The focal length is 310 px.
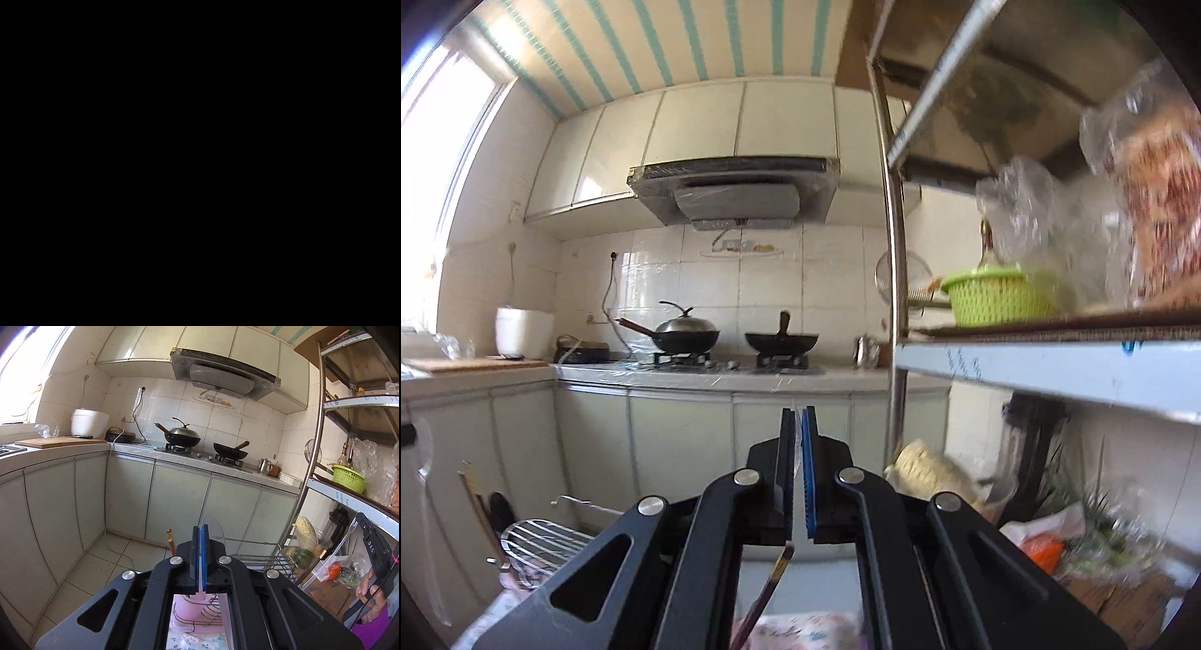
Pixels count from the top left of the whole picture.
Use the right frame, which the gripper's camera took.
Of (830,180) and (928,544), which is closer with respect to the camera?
(928,544)

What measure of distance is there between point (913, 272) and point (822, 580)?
3.551ft

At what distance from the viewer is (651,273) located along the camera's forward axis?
1521 mm

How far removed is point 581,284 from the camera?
1493 mm

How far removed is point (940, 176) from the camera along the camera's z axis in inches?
21.86

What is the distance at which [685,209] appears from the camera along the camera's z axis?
4.491ft

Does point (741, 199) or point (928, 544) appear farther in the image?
point (741, 199)

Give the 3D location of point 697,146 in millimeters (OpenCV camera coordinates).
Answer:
(-458, -875, 1143)

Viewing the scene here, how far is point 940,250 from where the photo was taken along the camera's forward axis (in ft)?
3.535

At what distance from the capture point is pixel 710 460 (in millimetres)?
975

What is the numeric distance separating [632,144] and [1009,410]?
69.86 inches

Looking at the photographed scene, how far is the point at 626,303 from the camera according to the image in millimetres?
1508

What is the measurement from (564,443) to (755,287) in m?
1.183

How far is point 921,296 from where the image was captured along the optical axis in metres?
0.574

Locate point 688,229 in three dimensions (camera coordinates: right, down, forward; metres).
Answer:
(-0.606, -0.610, 1.538)

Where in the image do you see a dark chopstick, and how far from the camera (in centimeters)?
(768,591), 15.9 centimeters

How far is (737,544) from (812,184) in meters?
1.340
